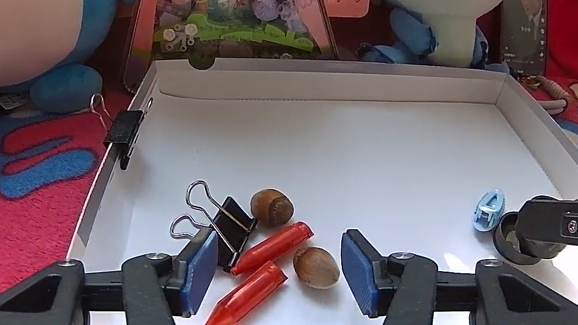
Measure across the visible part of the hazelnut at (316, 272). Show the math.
Physical size ~ 2.0 cm
Endpoints: (316, 246), (316, 289)
Size in pixels = 289 - 246 = 43 px
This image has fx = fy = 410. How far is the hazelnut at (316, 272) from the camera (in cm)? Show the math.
Distance = focal length * physical size / size in pixels = 410 * 2.0 / 43 = 19.1 cm
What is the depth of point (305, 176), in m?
0.245
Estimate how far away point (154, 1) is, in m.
0.286
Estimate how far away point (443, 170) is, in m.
0.256
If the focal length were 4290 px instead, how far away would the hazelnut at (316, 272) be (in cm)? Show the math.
Distance = focal length * physical size / size in pixels = 4290 * 2.0 / 43 = 199.5 cm
